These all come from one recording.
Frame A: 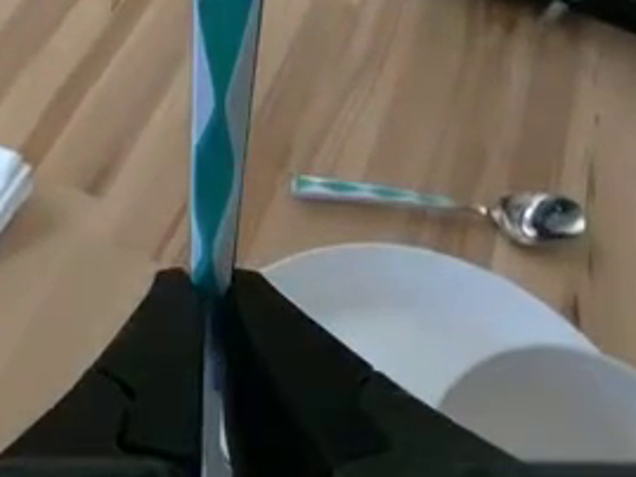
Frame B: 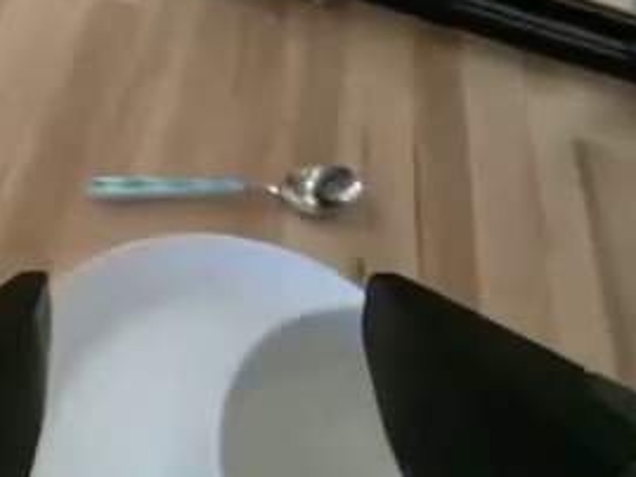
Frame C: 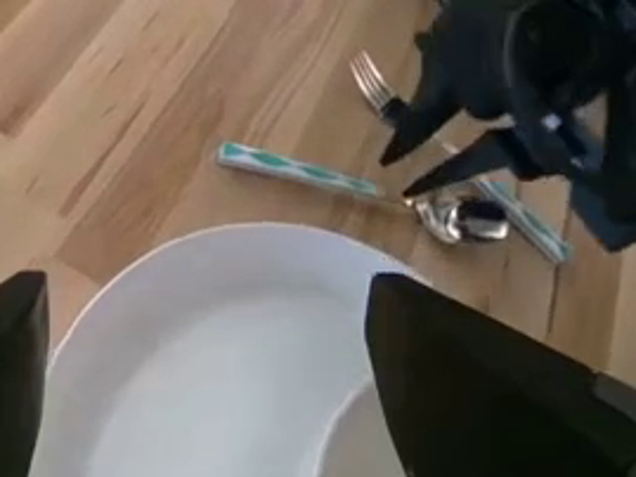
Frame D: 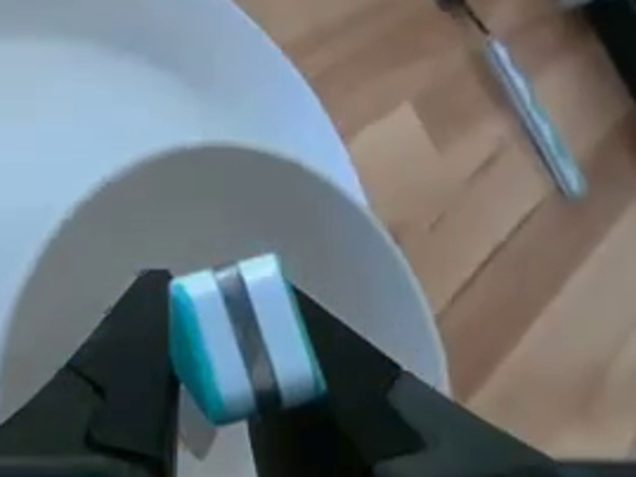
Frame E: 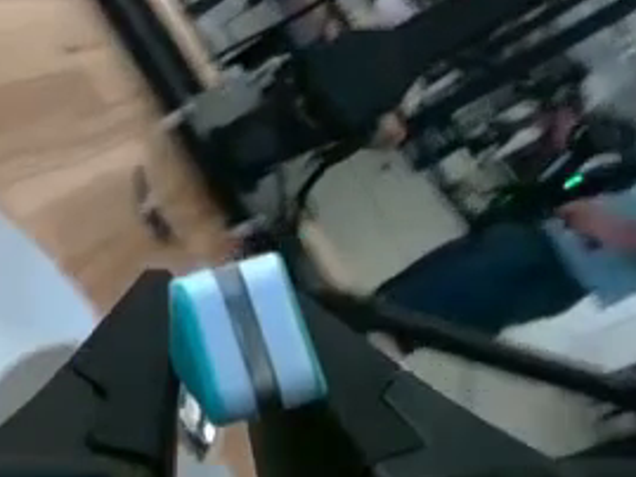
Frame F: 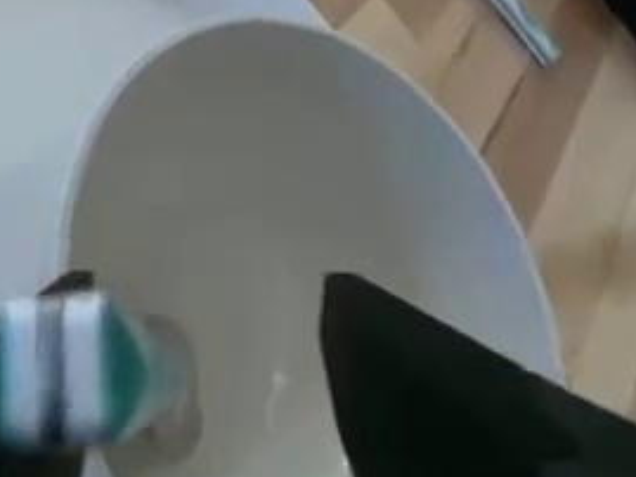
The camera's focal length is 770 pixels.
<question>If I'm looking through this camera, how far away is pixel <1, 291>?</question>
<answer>20 centimeters</answer>
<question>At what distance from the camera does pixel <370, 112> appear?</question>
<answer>22 centimeters</answer>
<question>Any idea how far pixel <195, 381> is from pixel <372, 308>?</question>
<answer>14 centimeters</answer>
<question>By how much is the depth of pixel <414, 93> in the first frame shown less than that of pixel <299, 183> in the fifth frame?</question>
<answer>14 centimeters</answer>
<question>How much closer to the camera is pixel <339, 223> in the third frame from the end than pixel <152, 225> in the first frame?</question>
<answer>19 centimeters</answer>
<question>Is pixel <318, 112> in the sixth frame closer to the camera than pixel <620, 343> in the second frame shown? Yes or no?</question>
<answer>Yes</answer>
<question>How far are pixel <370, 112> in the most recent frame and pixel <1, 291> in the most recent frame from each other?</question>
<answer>12 centimeters</answer>
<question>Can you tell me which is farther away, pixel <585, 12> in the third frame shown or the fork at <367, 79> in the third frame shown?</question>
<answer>The fork at <367, 79> in the third frame shown</answer>
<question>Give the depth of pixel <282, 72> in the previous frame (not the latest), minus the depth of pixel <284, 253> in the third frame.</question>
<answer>23 centimeters</answer>
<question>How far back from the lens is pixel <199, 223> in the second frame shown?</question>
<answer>48 centimeters</answer>
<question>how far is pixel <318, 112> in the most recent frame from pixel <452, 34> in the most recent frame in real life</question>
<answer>21 centimeters</answer>
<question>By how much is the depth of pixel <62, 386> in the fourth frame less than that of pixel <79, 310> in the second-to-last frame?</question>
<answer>29 centimeters</answer>
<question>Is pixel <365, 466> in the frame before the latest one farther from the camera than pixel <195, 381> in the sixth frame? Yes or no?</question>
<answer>No</answer>
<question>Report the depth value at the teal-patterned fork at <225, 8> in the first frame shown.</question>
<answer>8 centimeters</answer>
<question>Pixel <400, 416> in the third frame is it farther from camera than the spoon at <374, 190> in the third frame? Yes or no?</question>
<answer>No</answer>
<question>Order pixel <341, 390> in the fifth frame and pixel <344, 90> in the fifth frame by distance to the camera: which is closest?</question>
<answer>Pixel <341, 390> in the fifth frame</answer>
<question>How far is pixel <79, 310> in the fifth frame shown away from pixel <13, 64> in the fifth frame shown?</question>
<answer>19 centimeters</answer>
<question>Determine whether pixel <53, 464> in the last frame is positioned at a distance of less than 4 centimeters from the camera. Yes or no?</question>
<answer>No</answer>
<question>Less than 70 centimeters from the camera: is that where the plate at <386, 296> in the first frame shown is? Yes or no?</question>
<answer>Yes</answer>
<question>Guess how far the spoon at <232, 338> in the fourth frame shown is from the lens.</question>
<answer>7 centimeters</answer>
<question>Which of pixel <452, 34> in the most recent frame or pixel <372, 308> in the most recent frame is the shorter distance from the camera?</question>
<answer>Pixel <372, 308> in the most recent frame</answer>
